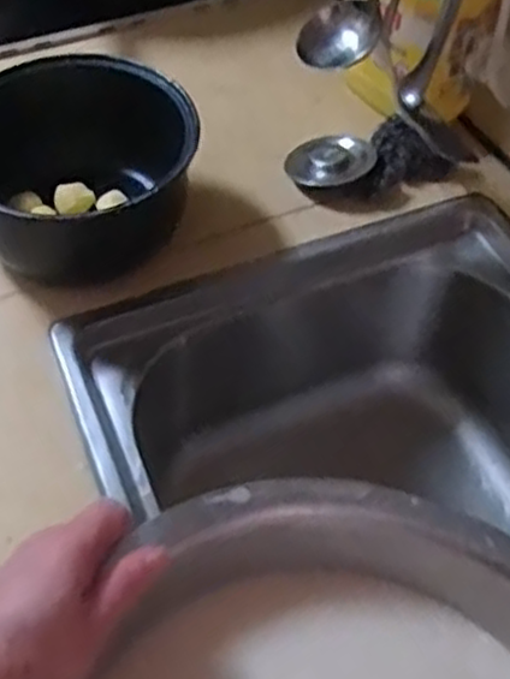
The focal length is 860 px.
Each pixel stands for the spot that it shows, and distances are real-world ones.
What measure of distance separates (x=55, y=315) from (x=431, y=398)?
37.7cm

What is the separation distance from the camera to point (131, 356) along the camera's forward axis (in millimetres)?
709

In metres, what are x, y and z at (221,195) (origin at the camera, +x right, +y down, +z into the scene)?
(-0.029, -0.128, 0.755)

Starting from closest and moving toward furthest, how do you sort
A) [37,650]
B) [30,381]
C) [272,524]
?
[37,650]
[272,524]
[30,381]

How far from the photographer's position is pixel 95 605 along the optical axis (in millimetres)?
436

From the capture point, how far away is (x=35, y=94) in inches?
29.02

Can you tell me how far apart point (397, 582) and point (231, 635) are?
0.314 ft

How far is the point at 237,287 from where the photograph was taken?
0.741m

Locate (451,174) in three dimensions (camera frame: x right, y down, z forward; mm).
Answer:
(190, -162, 846)

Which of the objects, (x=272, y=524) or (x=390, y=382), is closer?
(x=272, y=524)

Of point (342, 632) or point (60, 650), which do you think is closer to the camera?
point (60, 650)

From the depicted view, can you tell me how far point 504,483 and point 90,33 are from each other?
63.7cm

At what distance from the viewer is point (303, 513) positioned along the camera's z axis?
49.6 cm

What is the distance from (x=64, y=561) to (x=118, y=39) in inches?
27.24

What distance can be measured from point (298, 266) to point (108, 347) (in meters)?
0.182

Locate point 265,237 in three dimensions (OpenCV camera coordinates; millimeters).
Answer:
(9, -91, 761)

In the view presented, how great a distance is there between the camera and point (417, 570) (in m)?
0.508

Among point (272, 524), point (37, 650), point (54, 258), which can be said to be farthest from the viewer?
point (54, 258)

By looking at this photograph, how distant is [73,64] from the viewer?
0.723 m

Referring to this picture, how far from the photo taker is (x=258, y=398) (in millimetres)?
833

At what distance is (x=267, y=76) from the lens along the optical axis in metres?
0.908

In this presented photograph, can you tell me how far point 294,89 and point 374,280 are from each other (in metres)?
0.249

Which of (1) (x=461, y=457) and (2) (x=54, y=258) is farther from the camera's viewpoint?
(1) (x=461, y=457)
